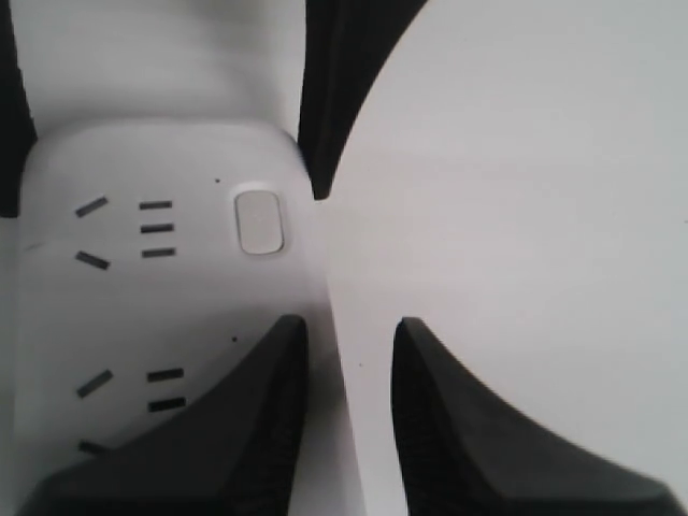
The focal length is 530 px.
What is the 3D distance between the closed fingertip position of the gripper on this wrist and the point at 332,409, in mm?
9

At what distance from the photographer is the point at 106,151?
12.9 centimetres

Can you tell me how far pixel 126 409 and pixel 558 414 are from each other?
0.425ft

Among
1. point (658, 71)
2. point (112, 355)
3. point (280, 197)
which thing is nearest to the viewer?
point (112, 355)

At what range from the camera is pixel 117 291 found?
0.119 metres

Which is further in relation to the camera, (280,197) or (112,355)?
(280,197)

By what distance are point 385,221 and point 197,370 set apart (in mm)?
82

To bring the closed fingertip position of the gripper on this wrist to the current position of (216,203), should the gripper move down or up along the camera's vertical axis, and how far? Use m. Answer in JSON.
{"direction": "up", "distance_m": 0.042}

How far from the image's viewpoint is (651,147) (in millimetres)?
216

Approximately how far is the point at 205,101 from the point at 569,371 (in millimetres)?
148

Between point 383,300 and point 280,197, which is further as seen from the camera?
point 383,300

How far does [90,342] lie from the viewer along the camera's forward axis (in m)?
0.114

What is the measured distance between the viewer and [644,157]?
0.214m

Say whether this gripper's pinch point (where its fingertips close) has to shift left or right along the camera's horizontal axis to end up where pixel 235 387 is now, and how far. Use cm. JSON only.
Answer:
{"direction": "left", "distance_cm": 1.9}

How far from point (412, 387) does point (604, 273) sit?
0.126 meters

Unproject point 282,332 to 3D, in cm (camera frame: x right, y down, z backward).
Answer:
(-1.2, 1.9, -10.6)

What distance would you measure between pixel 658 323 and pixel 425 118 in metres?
0.111

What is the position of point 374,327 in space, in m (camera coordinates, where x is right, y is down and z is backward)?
(0.010, 0.028, -0.164)

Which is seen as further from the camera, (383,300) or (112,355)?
(383,300)

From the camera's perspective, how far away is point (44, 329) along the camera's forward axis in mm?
113

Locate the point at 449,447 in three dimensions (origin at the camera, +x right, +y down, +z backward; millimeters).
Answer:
(13, 27, -67)

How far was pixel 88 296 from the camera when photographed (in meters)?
0.117

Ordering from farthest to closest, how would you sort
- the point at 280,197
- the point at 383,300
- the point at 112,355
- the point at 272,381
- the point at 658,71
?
1. the point at 658,71
2. the point at 383,300
3. the point at 280,197
4. the point at 112,355
5. the point at 272,381

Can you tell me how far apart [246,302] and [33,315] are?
44mm

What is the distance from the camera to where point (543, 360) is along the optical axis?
17.5cm

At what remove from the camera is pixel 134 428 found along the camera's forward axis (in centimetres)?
11.1

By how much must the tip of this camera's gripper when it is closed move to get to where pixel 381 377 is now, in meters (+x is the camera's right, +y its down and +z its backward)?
(0.010, 0.009, -0.039)
